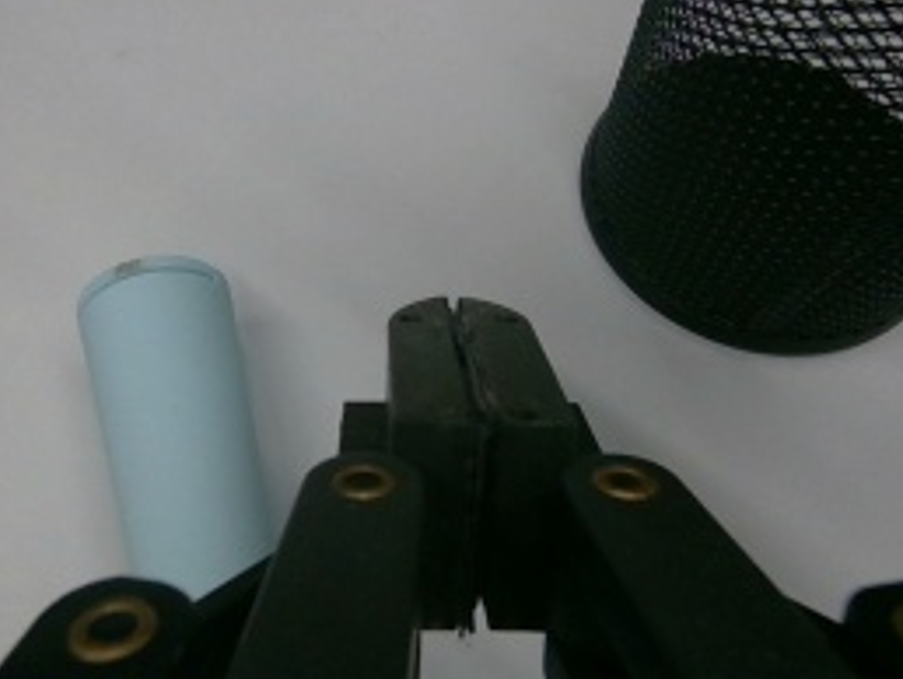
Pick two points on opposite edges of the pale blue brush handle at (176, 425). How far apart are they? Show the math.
Actual size ≈ 2.7 cm
Edge pixels: (106, 440), (250, 411)
Size in pixels = √((250 - 106)² + (440 - 411)²) = 147 px
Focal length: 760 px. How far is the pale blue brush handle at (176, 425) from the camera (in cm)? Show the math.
Depth = focal length · actual size / size in pixels = 760 · 2.7 / 147 = 14.0 cm
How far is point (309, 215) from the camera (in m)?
0.185
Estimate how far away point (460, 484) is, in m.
0.076
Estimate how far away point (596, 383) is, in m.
0.164
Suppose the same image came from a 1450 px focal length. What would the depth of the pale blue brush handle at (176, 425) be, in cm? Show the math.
Depth = focal length · actual size / size in pixels = 1450 · 2.7 / 147 = 26.6 cm
